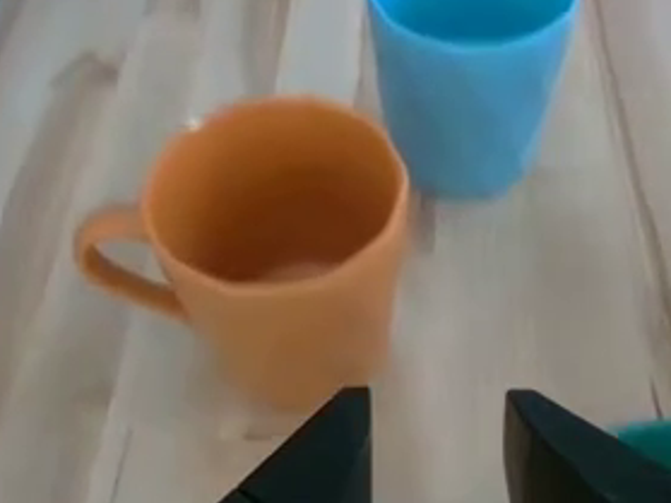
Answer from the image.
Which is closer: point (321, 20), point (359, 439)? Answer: Point (359, 439)
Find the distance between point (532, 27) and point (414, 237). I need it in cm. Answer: ~10.8 centimetres
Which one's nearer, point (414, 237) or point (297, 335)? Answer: Point (297, 335)
